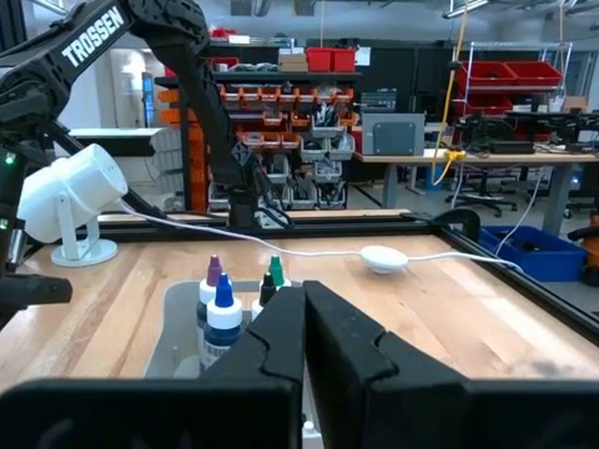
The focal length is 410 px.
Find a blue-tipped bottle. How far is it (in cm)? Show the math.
Location: (224, 323)
Edge pixels: (207, 321), (241, 321)
Span in the image = 241 - 207 = 34 px
Real span ≈ 2.6 cm
Depth = focal length × real span / span in the image = 410 × 2.6 / 34 = 31.4 cm
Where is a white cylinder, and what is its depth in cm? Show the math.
Location: (84, 175)
Edge pixels: (52, 164), (86, 222)
Span in the image = √((86 - 52)² + (222 - 164)²) = 67 px
Real span ≈ 10.0 cm
Depth = focal length × real span / span in the image = 410 × 10.0 / 67 = 61.2 cm
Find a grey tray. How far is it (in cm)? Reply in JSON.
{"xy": [174, 363], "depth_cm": 36.8}
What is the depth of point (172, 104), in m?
2.43
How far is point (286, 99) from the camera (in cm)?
214.0
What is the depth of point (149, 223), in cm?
75.2
